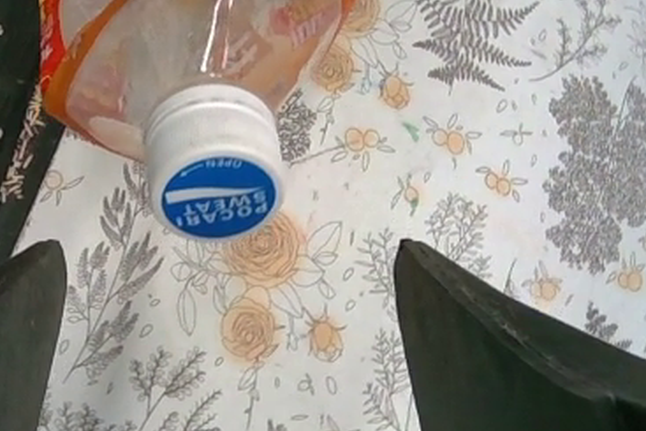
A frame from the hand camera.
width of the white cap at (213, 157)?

~2.7 cm.

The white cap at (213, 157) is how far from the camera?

~13.9 cm.

